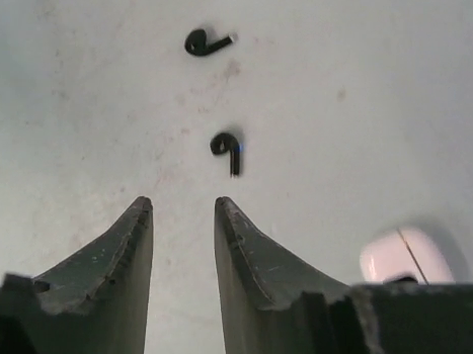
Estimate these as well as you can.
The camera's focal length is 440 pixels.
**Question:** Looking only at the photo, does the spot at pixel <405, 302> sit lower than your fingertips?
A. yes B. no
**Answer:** A

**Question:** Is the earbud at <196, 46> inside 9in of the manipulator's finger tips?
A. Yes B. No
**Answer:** A

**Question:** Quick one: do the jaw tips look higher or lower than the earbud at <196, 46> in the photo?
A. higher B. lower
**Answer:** B

